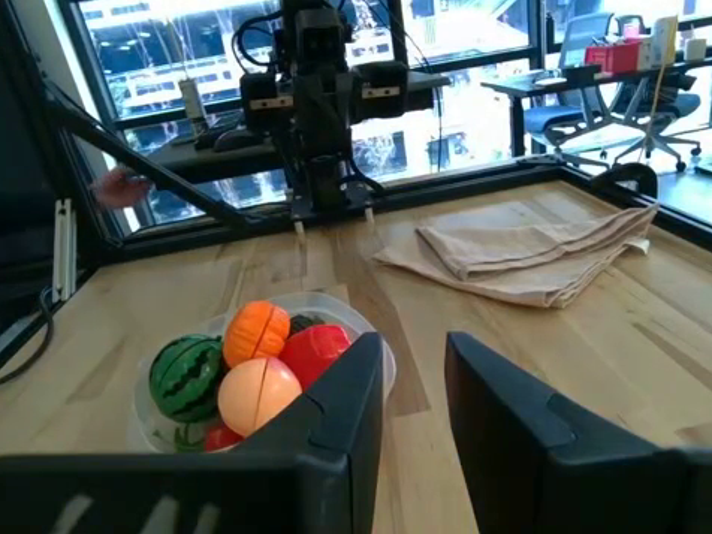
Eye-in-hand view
In camera coordinates, the spot at pixel (83,362) has a depth of 47 cm.
Of the two, the spot at pixel (103,99) and the spot at pixel (522,94), the farther is the spot at pixel (103,99).
The Euclidean distance from the spot at pixel (410,355) to the spot at pixel (103,99) measures 395 cm.
From the camera, the spot at pixel (618,129) is more distant than the spot at pixel (367,409) by 327 cm.
The spot at pixel (691,359) has a depth from the camera of 33 cm.
distance from the spot at pixel (367,409) to the spot at pixel (618,129) is roughly 388 cm
Seen from the camera, the spot at pixel (410,355) lies at a depth of 39 cm.
